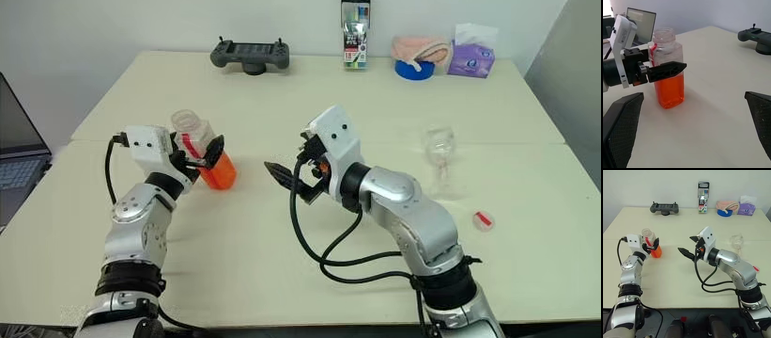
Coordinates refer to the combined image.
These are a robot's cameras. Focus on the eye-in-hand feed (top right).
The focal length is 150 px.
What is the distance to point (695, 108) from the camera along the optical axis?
32.7 cm

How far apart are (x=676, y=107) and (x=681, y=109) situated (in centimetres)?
1.3

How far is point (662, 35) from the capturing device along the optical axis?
0.26 metres

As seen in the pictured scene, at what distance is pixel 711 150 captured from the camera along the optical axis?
0.805 feet

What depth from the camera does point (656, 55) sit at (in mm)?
253

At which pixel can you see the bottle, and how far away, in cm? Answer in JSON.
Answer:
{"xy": [669, 91], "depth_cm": 30.1}

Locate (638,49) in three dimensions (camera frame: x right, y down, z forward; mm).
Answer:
(-91, -64, 276)

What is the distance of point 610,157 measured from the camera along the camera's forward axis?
0.187ft

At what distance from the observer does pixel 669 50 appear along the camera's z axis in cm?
25.8

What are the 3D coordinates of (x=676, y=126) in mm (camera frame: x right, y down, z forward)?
(-20, 81, 286)

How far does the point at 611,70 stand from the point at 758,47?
50.0cm

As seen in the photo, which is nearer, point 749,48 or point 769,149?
point 769,149

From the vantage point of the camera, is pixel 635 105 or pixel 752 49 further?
pixel 752 49

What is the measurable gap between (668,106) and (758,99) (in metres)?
0.25

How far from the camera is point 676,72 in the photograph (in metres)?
0.28

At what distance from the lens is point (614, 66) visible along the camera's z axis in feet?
0.81

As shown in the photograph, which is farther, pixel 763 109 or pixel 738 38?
pixel 738 38

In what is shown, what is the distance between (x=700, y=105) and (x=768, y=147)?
255 millimetres
